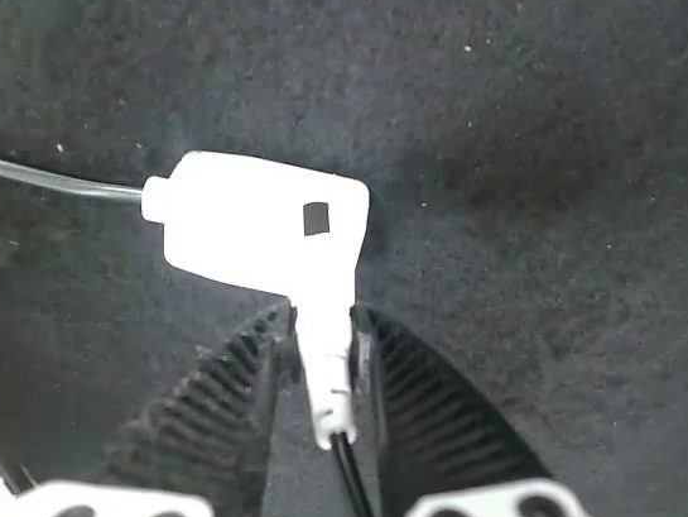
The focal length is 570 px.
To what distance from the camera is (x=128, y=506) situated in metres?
0.077

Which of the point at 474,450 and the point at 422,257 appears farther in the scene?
the point at 422,257

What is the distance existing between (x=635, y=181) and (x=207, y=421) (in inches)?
4.62

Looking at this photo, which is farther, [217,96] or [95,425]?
[95,425]

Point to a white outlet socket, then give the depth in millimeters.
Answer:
(263, 218), 141 millimeters

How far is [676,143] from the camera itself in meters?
0.137

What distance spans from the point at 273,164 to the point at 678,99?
97 mm

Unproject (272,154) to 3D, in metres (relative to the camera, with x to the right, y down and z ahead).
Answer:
(-0.018, -0.027, 0.147)

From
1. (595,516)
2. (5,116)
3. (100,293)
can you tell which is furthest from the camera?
(595,516)

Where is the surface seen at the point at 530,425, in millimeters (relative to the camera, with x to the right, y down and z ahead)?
(67, 59, 206)

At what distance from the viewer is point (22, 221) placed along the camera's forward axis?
0.166 metres

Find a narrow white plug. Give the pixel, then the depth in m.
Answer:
(328,382), 0.122 m

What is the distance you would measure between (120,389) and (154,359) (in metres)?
0.023

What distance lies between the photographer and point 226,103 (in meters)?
0.139

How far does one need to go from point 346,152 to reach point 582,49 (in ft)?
0.194

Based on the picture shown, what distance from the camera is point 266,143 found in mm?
145

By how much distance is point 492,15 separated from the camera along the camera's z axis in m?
0.122

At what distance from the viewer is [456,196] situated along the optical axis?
15.0 cm

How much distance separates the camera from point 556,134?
5.42 inches
